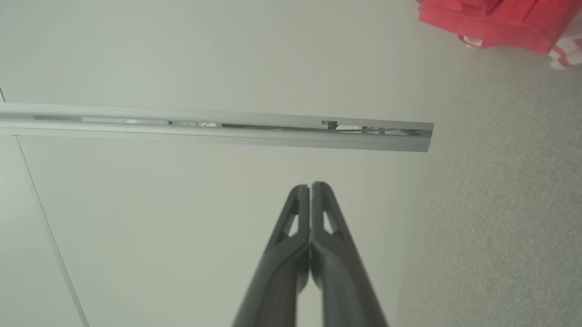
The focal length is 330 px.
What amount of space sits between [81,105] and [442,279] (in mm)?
806

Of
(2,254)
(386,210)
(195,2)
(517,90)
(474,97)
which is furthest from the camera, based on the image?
(2,254)

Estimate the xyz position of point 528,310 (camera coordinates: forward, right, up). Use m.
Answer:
(0.190, 0.147, -0.091)

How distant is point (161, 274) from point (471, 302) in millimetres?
866

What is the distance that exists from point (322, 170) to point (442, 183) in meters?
0.44

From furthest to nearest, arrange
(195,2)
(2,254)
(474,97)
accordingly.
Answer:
1. (2,254)
2. (195,2)
3. (474,97)

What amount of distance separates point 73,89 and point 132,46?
18.0 cm

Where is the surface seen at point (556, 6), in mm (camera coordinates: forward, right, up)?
(143, 125, 74)

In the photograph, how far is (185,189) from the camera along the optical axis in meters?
0.82

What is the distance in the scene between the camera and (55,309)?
1.02 meters

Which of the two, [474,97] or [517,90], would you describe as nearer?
[517,90]

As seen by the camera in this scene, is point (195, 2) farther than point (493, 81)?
Yes

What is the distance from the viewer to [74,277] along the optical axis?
961 millimetres

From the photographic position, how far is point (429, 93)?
688mm

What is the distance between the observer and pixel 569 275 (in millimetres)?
161

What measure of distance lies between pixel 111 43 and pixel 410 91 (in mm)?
641

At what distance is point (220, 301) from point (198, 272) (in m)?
0.11

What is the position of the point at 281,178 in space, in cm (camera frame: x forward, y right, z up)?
(78.9, -2.3, -3.8)

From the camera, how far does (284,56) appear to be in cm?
68.1

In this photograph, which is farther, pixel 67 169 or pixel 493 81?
pixel 67 169

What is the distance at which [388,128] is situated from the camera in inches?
28.61

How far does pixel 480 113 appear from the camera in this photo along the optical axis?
270 millimetres

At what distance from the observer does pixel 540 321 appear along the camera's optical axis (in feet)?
0.59
